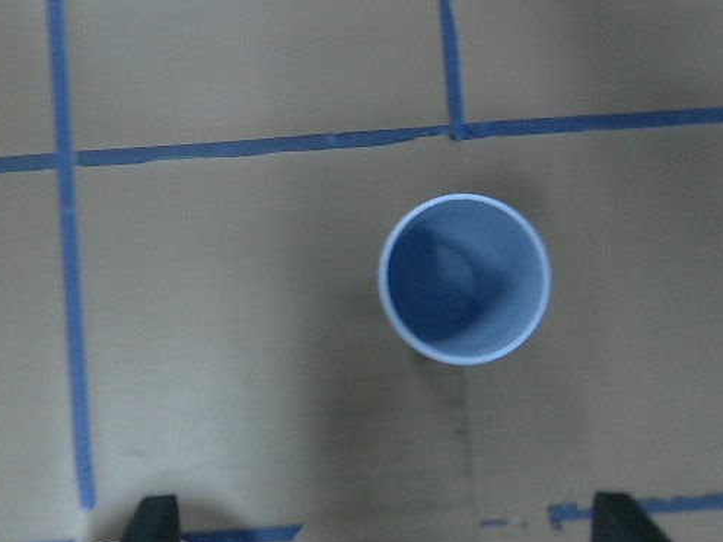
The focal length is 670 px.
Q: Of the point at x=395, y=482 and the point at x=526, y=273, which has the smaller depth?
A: The point at x=526, y=273, by the look of it.
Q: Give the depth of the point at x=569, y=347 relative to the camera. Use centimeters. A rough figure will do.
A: That's 42 cm.
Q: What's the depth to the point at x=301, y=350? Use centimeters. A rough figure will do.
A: It's 41 cm away.
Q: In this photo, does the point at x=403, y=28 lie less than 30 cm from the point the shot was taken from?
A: nope
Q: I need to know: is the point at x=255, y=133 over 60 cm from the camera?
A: nope
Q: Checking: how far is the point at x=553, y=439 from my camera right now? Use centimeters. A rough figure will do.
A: Looks like 42 cm.
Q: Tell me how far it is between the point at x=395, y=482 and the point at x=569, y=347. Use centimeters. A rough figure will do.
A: They're about 13 cm apart.
